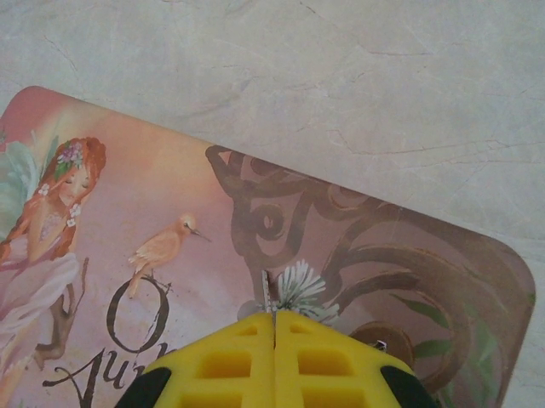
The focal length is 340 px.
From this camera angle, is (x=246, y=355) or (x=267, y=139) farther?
(x=267, y=139)

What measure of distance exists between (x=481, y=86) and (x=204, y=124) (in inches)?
6.80

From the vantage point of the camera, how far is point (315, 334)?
0.252 ft

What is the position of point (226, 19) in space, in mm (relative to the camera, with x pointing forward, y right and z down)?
(259, -32, -145)

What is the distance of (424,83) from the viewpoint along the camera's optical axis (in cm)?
19.5

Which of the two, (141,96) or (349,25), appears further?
(141,96)

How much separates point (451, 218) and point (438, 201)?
0.011 metres

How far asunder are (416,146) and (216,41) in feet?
0.557

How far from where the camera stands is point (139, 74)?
275 millimetres

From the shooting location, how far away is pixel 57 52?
32.0cm

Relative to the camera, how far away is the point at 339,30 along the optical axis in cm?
22.3

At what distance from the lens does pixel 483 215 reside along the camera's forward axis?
0.167m

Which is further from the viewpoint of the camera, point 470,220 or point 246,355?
point 470,220

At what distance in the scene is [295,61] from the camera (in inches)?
8.97

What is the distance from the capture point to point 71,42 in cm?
31.6

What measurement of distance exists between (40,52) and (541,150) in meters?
0.417

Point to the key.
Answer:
[266,295]

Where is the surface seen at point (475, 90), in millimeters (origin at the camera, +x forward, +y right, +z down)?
(184, 115, -64)
